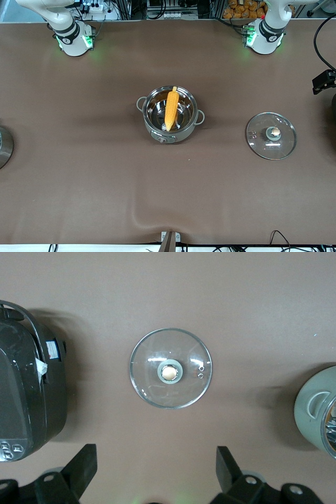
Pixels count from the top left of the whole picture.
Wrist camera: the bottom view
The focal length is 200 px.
Measured side to side, is the lid at (x=171, y=368) larger than 20 centimetres? True or false? Answer: true
In this picture, how far from the camera is the lid at (x=171, y=368)? Answer: around 53.8 centimetres
